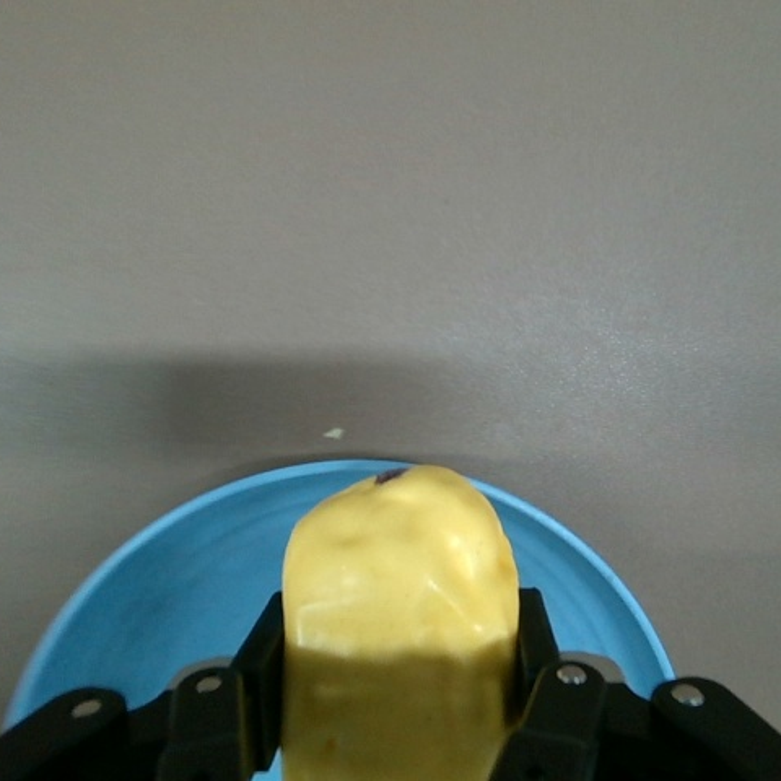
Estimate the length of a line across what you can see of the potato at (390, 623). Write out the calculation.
Physical span ≈ 4.8 cm
Endpoints: (283, 623), (518, 623)
Span in the image = 518 - 283 = 235 px
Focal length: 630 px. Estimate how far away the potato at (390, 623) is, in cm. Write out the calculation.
Distance = focal length * physical span / span in the image = 630 * 4.8 / 235 = 12.9 cm
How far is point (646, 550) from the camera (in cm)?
20.7
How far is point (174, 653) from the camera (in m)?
0.197
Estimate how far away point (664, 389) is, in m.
0.206
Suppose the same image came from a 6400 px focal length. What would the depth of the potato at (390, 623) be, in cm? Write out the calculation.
Distance = focal length * physical span / span in the image = 6400 * 4.8 / 235 = 130.7 cm
